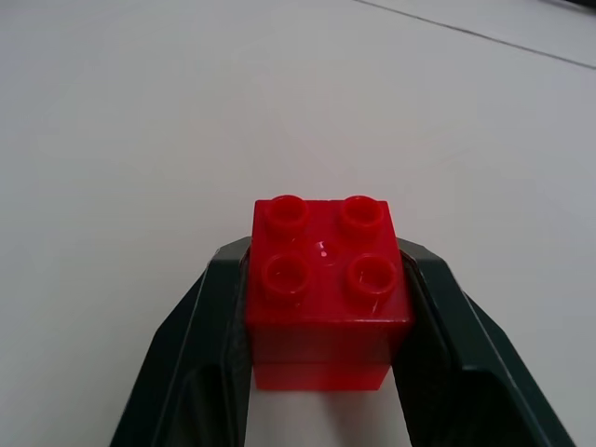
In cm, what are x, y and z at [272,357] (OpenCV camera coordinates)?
(-0.4, 2.8, 7.7)

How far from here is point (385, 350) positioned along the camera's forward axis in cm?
7.4

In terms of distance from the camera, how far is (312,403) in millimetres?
88

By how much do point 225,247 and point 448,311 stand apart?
0.046 meters

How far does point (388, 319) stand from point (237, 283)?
0.091 feet

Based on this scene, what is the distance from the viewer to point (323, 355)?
0.076 metres

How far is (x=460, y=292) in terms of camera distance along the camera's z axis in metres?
0.064

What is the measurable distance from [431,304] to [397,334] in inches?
0.41

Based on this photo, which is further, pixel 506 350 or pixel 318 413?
pixel 318 413

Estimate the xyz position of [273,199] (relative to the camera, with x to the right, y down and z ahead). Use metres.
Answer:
(-0.004, -0.005, 0.078)

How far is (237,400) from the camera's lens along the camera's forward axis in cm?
6.0

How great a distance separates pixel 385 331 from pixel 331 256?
0.017m

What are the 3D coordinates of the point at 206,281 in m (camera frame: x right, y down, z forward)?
(-0.016, 0.011, 0.067)

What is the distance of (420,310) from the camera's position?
0.064m

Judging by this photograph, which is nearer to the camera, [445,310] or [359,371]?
[445,310]

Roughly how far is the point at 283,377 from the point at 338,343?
0.020m

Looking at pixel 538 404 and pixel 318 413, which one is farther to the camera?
pixel 318 413

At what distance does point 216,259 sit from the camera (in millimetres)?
73

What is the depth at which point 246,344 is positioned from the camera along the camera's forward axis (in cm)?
6.9

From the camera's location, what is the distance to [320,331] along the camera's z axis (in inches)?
2.69
